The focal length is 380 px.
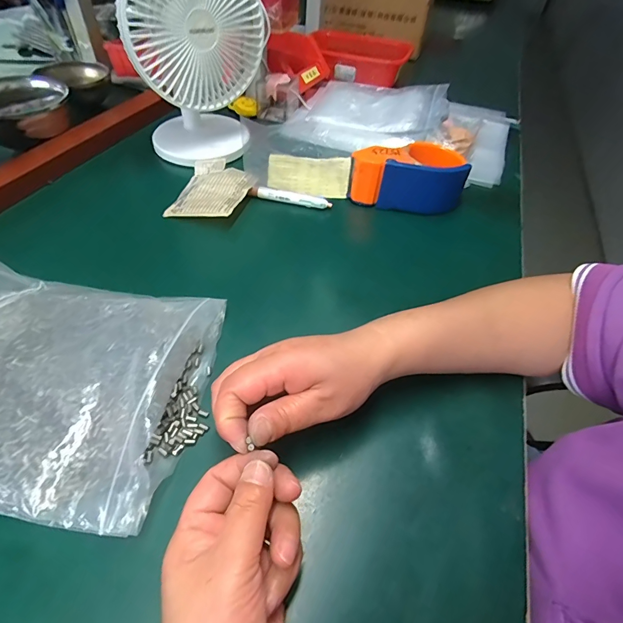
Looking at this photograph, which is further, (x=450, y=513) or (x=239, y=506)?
(x=450, y=513)

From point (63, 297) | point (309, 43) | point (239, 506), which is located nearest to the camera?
point (239, 506)

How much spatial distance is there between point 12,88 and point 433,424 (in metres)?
0.656

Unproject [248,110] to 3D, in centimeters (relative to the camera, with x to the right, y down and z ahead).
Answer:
(-10.4, -33.4, 63.8)

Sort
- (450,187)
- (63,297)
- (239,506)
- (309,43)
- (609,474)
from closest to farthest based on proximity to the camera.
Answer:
(239,506)
(609,474)
(63,297)
(450,187)
(309,43)

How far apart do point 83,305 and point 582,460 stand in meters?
0.404

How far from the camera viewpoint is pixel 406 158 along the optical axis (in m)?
0.462

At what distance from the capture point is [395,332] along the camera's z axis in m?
0.277

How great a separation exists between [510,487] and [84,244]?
0.476 m

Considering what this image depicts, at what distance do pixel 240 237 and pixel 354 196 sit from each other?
15.5 cm

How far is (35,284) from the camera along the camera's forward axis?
1.155 ft

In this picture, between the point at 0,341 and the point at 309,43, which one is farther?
the point at 309,43

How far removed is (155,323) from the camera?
32.9 centimetres

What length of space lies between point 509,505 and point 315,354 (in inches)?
6.68

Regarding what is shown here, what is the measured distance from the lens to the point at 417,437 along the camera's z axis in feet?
0.951

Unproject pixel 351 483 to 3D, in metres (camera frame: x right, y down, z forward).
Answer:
(0.027, 0.118, 0.263)

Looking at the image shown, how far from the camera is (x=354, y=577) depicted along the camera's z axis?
229 mm

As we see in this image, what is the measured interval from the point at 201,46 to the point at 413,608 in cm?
56.1

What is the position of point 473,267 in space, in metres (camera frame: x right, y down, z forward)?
(0.195, -0.054, 0.463)

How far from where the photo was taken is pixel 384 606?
0.722 feet

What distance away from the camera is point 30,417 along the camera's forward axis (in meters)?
0.278

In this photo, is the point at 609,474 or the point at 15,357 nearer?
the point at 609,474

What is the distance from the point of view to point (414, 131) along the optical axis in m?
0.548
